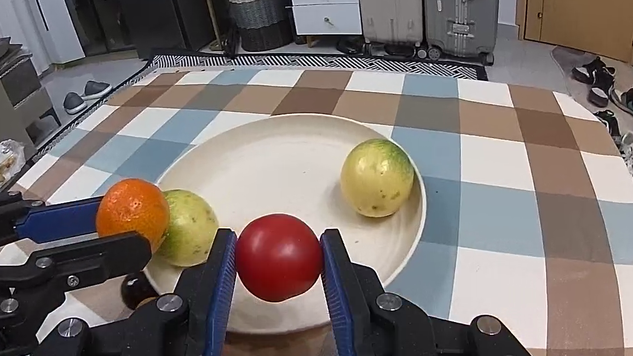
Would it be false to say the green guava @ (188, 229) is to the left of the yellow-green guava @ (378, 178) from the camera's view? no
After rotating the image 360 degrees, does the dark purple fruit @ (137, 290) appear to the left of the red tomato @ (279, 264)? yes
If you rotated the image a half turn, which side of the green guava @ (188, 229) would the yellow-green guava @ (378, 178) be on, right or left? left
In a Cartesian frame with y pointing up over the image, would subtracting the y of the red tomato @ (279, 264) from the y of the yellow-green guava @ (378, 178) give a negative or positive number? positive
Working up from the photo's lower edge, would the green guava @ (188, 229) be met sooner than the dark purple fruit @ (137, 290)? no
Discarding the one that sits higher in the picture, which of the dark purple fruit @ (137, 290) or the green guava @ (188, 229) is kept? the dark purple fruit
